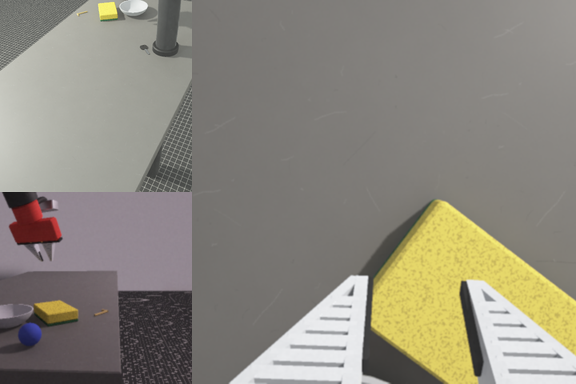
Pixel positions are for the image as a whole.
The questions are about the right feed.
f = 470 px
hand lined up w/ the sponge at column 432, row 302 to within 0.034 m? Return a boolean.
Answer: false
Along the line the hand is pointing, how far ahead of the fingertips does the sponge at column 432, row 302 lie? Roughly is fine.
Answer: Something like 3 in.
